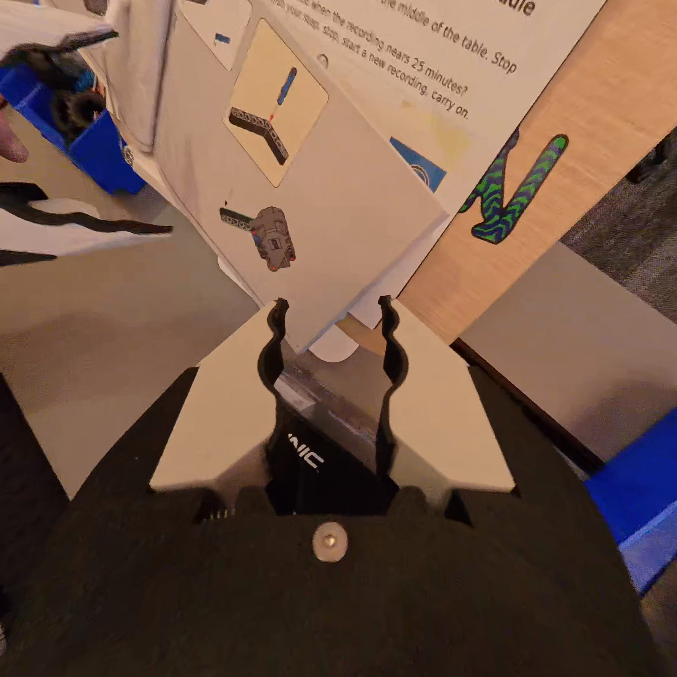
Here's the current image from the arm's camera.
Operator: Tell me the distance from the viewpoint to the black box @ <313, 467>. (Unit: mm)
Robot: Looks like 165 mm.
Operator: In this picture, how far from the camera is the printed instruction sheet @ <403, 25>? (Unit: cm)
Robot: Roughly 11.2 cm.
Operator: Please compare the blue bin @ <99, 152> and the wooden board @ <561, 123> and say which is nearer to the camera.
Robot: Pretty sure it's the wooden board.
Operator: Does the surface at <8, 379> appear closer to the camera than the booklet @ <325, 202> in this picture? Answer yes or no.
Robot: No.
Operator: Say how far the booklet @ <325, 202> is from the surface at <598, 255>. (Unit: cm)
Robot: My estimate is 123.0 cm.
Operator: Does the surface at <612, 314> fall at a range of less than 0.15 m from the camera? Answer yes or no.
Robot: No.
